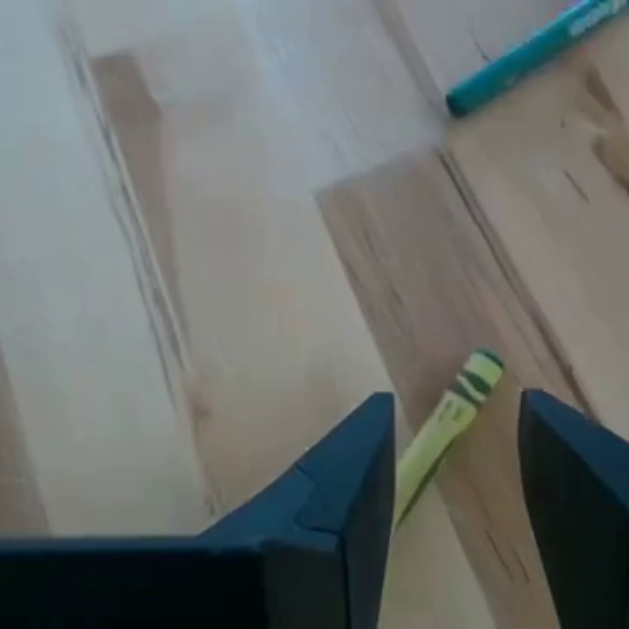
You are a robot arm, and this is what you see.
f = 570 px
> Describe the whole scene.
Two dark gripper jaws reach in from the bottom of the view over a light wooden surface with visible planks and grain. A yellow-green crayon with dark bands lies between the jaws. A teal, stick-shaped object lies near the top right corner, partly out of view.
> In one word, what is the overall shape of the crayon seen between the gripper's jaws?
Cylindrical
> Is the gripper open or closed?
It is open.
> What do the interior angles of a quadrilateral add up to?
The interior angles of a quadrilateral add up to 360 degrees.
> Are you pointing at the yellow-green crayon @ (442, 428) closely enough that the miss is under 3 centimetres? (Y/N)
Y
